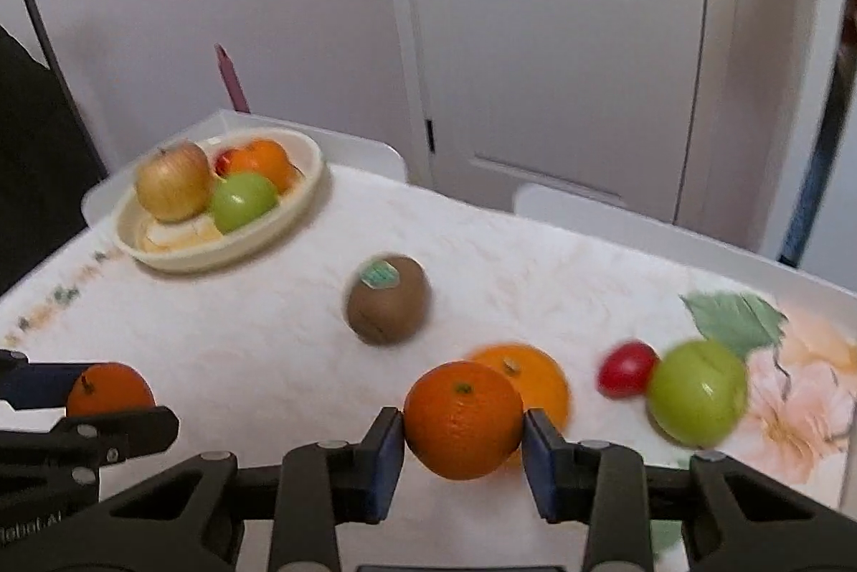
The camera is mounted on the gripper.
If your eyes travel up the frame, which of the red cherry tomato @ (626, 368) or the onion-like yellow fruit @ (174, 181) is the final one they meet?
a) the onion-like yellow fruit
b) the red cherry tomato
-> a)
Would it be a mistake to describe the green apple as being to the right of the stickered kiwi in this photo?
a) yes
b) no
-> b)
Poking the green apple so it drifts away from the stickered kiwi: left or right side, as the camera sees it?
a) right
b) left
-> b)
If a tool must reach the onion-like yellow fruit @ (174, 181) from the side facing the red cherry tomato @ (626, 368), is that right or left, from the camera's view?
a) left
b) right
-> b)
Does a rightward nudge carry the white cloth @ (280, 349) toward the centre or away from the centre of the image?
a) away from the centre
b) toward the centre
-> b)
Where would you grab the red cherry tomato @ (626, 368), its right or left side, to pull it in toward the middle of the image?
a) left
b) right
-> a)
